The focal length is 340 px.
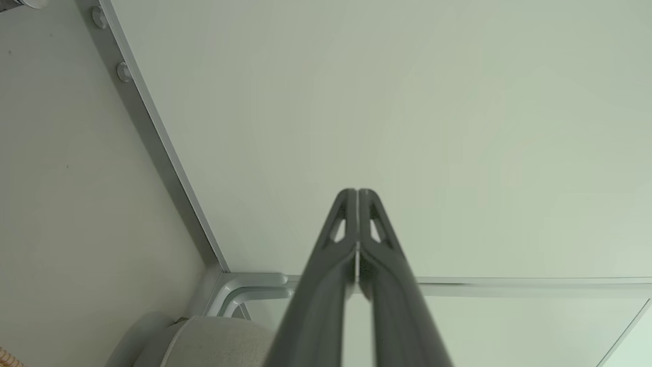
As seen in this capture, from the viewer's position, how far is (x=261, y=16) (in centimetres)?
52.2

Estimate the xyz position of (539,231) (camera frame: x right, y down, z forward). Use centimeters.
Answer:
(48.9, 11.1, 72.5)

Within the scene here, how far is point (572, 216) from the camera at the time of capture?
2.254ft

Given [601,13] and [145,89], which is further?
[145,89]

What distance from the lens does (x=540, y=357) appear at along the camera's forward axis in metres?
1.04

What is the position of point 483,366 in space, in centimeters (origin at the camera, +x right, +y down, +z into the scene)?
(54.8, 63.9, 111.3)

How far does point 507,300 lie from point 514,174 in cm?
43.6

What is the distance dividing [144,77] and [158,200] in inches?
11.37

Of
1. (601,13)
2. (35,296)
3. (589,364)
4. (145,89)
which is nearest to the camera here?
(601,13)

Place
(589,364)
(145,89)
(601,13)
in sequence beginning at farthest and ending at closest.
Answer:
(589,364) → (145,89) → (601,13)

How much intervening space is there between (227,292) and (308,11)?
743 mm

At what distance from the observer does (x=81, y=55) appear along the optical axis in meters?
0.58

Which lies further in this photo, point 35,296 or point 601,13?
point 35,296

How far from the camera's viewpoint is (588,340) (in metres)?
0.96

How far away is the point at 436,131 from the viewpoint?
0.60 m

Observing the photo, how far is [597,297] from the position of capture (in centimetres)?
83.2

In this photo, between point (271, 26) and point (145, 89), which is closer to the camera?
point (271, 26)

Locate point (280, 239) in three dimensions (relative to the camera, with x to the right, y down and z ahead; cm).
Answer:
(-11.0, 13.9, 84.1)

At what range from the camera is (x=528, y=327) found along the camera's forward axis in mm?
948

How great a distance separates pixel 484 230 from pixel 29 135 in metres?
0.85

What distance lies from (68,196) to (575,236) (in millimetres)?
1014

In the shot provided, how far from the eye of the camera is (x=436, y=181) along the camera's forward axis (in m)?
0.67

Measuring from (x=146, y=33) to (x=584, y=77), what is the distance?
28.58 inches
